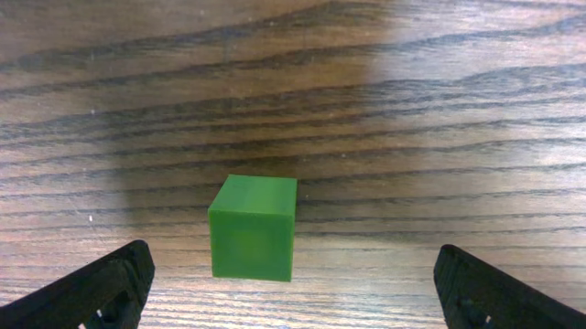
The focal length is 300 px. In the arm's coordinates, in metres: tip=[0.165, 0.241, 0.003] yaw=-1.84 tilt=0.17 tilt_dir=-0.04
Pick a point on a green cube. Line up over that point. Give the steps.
Green cube: at (251, 213)
Spot straight below the gripper: (292, 259)
Error right in the picture ≈ -0.013 m
Error up in the picture ≈ 0.019 m
Picture right, in the arm's axes = (cos(yaw), sin(yaw)) = (cos(-1.84), sin(-1.84)) = (-0.266, -0.964)
Picture up, in the arm's axes = (-sin(yaw), cos(yaw)) = (0.964, -0.266)
Move = error right × picture right + error up × picture up = -0.013 × (-0.266, -0.964) + 0.019 × (0.964, -0.266) = (0.022, 0.007) m
Target = tip + move = (0.165, 0.241) + (0.022, 0.007) = (0.187, 0.248) m
Length of the move = √(0.022² + 0.007²) = 0.023 m
Lined up before moving (within 0.02 m)? 0.023 ≥ 0.02, so no
